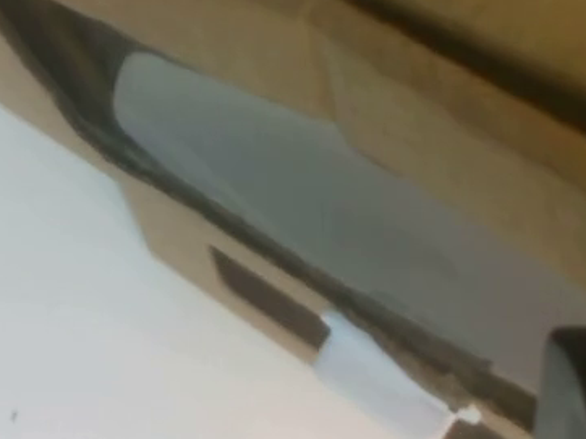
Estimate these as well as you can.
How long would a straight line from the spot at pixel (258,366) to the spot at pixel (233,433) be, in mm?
roughly 28 mm
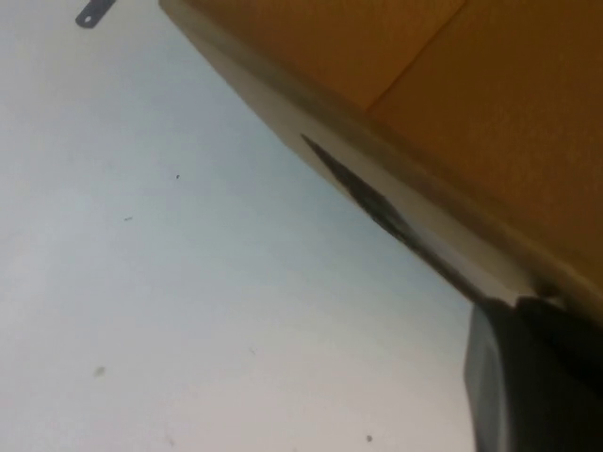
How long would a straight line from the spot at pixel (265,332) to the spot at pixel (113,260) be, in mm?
roughly 139 mm
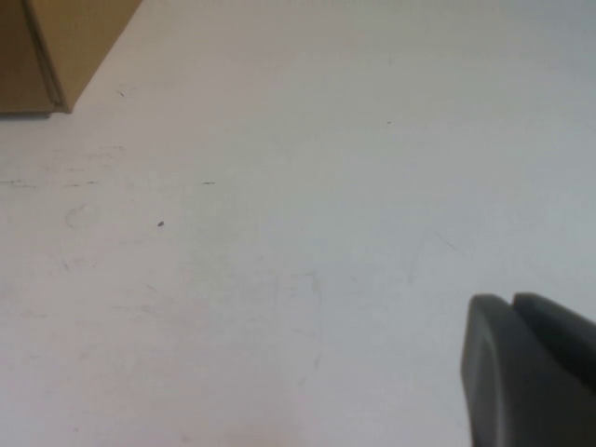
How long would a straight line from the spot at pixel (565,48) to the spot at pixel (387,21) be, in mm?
roughly 160 mm
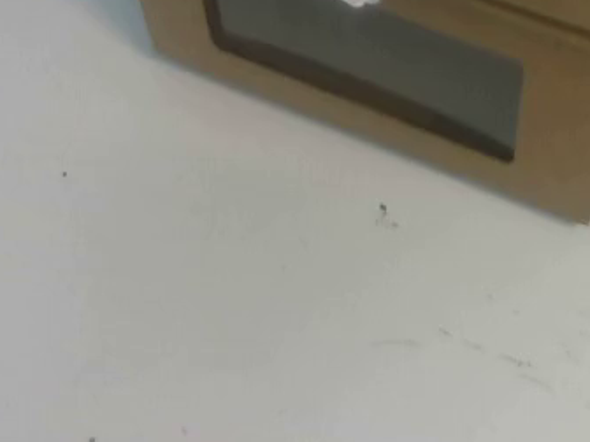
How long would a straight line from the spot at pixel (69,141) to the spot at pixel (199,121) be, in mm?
roughly 75 mm
